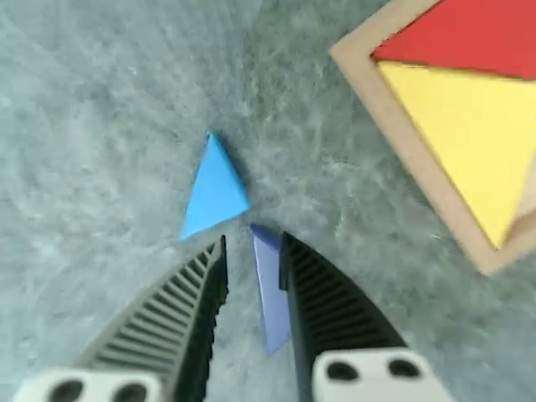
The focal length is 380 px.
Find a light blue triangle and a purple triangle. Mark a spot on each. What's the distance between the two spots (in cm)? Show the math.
Light blue triangle: at (215, 188), depth ≈ 16.1 cm
Purple triangle: at (270, 293), depth ≈ 17.3 cm
Offset across the image ≈ 5.3 cm
Depth offset = 17.3 − 16.1 = 1.2 cm
Straight-line distance = √(offset across the image² + depth offset²) = √(5.3² + 1.2²) = 5.4 cm
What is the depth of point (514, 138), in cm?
15.2
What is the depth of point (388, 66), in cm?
14.3
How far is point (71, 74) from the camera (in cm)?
15.4
